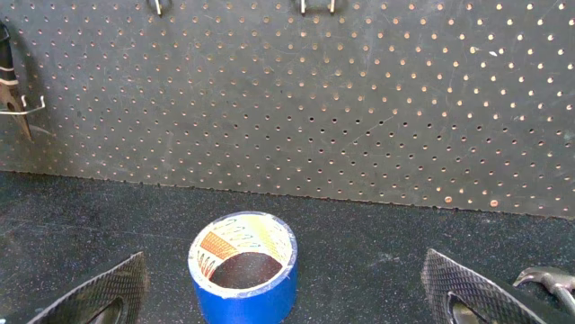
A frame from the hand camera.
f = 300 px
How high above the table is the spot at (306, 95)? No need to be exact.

130 millimeters

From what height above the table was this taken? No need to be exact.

232 millimeters

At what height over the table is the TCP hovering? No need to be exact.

155 millimeters

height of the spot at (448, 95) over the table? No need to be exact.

136 millimeters

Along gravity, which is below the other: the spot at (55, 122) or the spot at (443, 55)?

The spot at (55, 122)

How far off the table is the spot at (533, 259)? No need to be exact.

0 millimeters

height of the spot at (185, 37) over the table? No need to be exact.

187 millimeters

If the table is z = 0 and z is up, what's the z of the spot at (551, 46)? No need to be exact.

184 millimeters

